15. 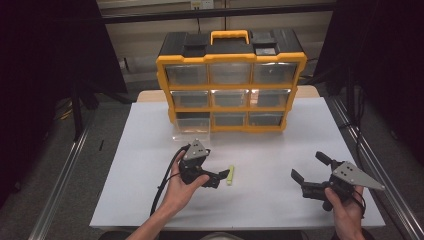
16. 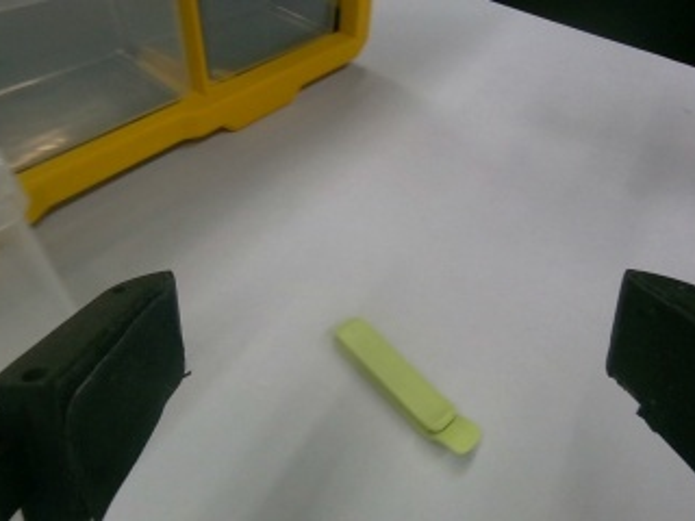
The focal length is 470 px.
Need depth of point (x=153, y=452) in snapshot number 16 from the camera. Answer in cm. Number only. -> 15.9
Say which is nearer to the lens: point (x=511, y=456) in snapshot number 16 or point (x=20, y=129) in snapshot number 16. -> point (x=511, y=456) in snapshot number 16
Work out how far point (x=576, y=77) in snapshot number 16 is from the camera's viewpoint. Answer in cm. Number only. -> 36.3
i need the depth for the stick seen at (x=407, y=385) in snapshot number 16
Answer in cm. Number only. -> 17.5
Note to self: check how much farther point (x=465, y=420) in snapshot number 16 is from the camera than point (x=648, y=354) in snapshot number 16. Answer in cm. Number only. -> 8.4
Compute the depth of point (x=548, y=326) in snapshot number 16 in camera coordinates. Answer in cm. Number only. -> 20.9
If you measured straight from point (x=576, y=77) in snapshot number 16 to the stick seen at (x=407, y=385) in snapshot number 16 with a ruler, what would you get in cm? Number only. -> 30.8
